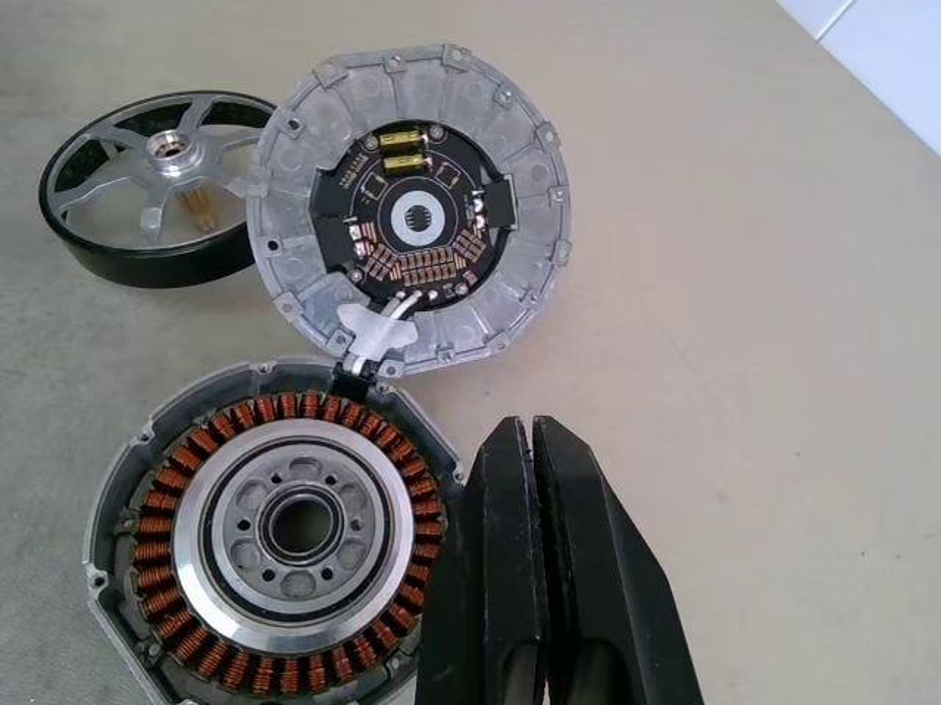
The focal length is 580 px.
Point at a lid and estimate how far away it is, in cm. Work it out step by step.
Location: (409, 182)
Edge pixels: (388, 50), (428, 370)
Size in pixels = √((428 − 388)² + (370 − 50)²) = 322 px
True size ≈ 8.8 cm
Distance = focal length × true size ÷ size in pixels = 580 × 8.8 ÷ 322 = 15.9 cm
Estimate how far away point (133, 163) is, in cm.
18.5
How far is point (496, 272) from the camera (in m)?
0.177
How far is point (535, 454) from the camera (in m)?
0.088
